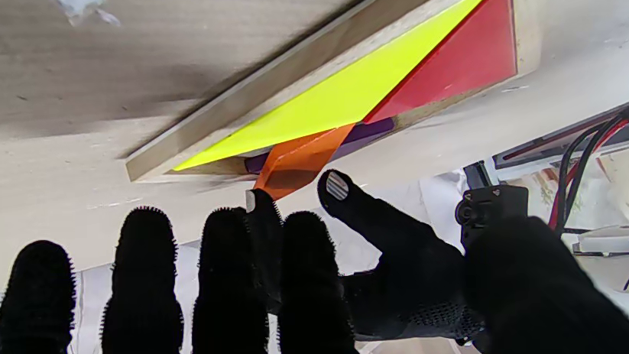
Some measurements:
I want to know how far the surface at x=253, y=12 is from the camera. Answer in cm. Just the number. 11.9
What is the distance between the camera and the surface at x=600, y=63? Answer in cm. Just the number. 38.5
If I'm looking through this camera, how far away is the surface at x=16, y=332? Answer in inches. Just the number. 3.3
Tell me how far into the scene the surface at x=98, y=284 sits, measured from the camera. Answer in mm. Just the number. 523
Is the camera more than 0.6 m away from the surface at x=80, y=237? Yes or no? no
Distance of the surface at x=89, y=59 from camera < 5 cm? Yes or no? no
